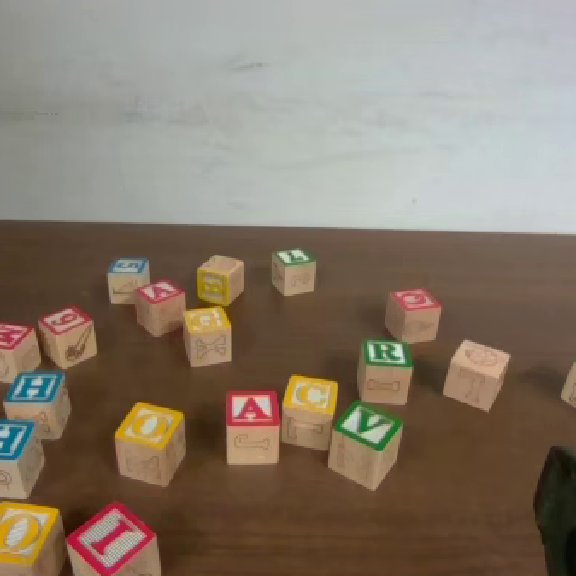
Operator: If the picture loses rows of pixels from its top, does the cube near 2,457 outlast the block near 17,551?
(A) yes
(B) no
Robot: (B)
Operator: To spot the block near 17,551 near the beginning of an edge-to-edge sweep of the photo, should the sweep begin at the right or left edge?
(A) left
(B) right
Robot: (A)
Operator: Does the right half of the photo contain more or less of the cube near 2,457 than the left half?
(A) less
(B) more
Robot: (A)
Operator: In the camera view, which side of the cube near 2,457, left or right, faces away from the gripper?
(A) left
(B) right
Robot: (A)
